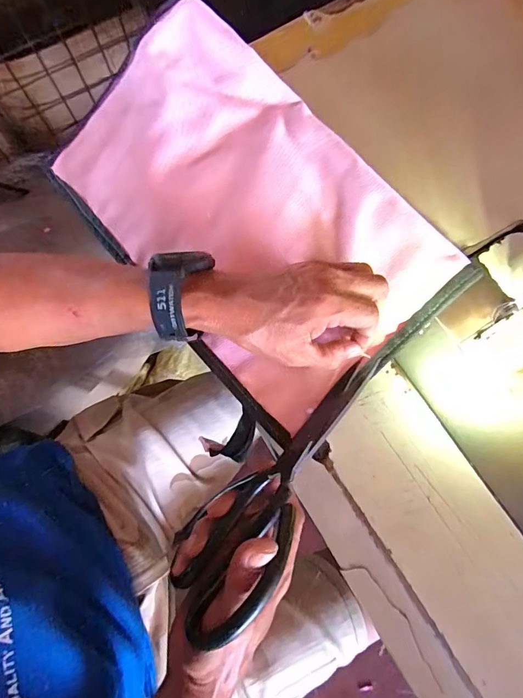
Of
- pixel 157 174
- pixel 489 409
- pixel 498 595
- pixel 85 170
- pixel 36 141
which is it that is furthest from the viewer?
pixel 36 141

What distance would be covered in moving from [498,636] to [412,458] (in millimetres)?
133

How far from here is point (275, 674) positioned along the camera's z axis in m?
0.403

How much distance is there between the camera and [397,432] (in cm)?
31.3

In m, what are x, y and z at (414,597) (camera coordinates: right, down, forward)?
(0.111, 0.180, 0.283)

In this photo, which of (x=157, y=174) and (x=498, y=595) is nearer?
(x=498, y=595)

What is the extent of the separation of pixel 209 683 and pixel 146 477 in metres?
0.264

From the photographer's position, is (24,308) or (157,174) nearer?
(24,308)

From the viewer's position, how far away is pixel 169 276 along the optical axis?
0.919ft

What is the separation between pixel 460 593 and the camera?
0.284 metres

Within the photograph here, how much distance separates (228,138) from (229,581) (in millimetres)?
352

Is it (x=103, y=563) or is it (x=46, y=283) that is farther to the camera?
(x=103, y=563)

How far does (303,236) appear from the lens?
1.138 feet

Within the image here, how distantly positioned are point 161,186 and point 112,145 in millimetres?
78

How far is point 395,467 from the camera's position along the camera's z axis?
1.005 feet

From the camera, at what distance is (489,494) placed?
11.71 inches

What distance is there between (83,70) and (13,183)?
0.277 metres

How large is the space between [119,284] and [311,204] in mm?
178

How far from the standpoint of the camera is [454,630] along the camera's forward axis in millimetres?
278

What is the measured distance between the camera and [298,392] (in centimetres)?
31.4

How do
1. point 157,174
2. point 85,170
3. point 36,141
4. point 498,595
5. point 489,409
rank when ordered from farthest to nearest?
point 36,141
point 85,170
point 157,174
point 489,409
point 498,595

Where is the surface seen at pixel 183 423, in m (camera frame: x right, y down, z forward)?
(-0.096, 0.093, 0.494)

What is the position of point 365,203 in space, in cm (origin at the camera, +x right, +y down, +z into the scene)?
(8.9, -12.3, 34.1)
